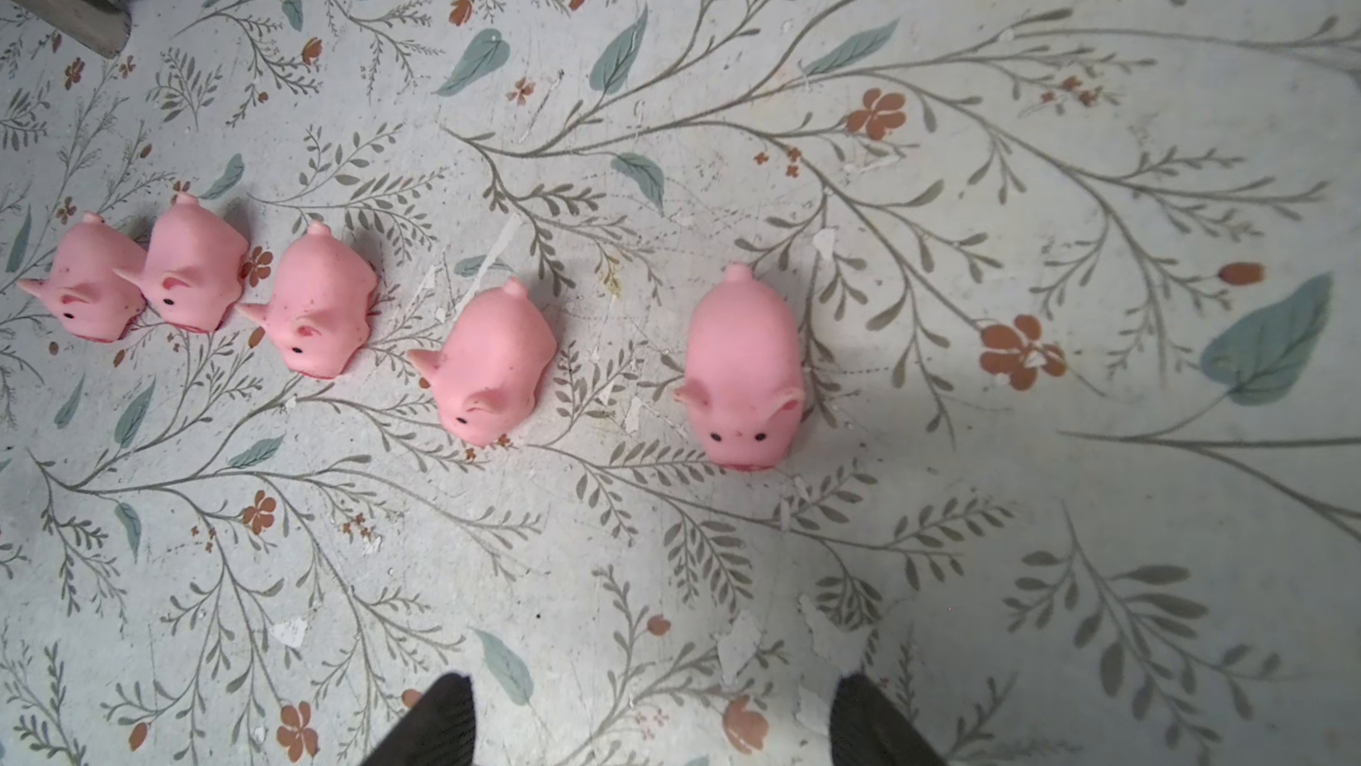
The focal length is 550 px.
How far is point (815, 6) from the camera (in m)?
0.175
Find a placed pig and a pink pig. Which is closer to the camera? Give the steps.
Placed pig: pixel (190, 277), depth: about 21.3 cm
Pink pig: pixel (740, 390), depth: about 13.8 cm
Compare the depths: 13.8 < 21.3
Closer to the camera: pink pig
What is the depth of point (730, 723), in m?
0.149
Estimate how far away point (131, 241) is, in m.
0.244
